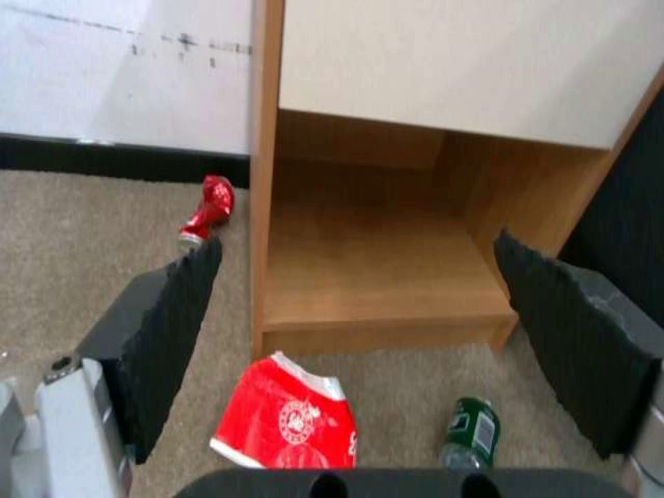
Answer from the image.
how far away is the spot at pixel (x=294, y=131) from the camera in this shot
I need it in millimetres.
Estimated at 633 mm.
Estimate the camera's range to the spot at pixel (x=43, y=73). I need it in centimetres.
It's about 52.1 cm away.
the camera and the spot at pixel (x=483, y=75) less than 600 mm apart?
yes
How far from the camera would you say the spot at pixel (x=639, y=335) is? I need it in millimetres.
Estimated at 75 mm.
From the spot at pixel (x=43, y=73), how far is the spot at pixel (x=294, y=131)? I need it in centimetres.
Around 39.8 cm, point to point.
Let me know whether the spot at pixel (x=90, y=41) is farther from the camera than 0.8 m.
no
